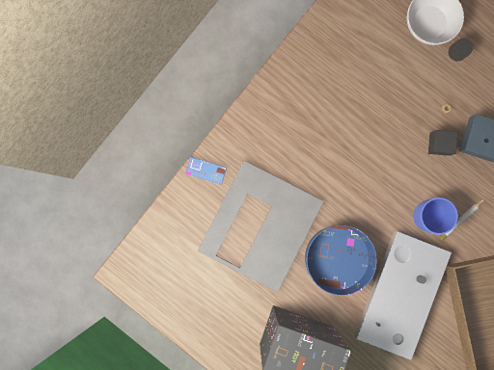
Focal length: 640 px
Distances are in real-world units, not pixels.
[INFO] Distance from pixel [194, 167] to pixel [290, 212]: 0.17 m
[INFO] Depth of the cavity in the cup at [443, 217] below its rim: 0.05 m
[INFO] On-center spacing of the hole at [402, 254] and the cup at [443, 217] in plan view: 0.08 m
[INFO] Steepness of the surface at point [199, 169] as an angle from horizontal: 0 deg
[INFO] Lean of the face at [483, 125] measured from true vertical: 90 deg
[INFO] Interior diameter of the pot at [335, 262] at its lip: 0.11 m
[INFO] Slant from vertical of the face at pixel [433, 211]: 90 deg
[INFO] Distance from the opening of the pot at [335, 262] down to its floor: 0.05 m
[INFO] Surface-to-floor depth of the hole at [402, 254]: 0.01 m
